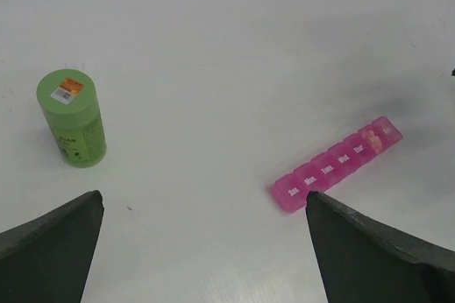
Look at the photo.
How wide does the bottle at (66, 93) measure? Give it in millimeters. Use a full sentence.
In reality, the bottle at (66, 93) is 46 millimeters wide.
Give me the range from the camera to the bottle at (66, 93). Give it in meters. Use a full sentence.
From where the picture was taken, the bottle at (66, 93) is about 0.293 meters away.
